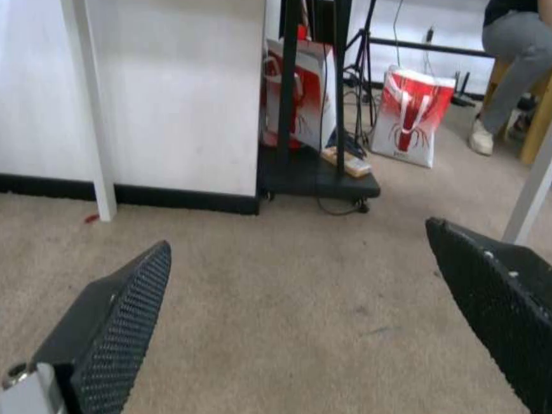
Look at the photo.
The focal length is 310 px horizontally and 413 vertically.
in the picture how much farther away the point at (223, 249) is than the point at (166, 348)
10.0 inches.
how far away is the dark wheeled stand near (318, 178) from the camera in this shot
41.5 inches.
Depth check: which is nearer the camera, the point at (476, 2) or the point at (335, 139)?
The point at (335, 139).
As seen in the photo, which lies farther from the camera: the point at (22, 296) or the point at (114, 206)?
The point at (114, 206).
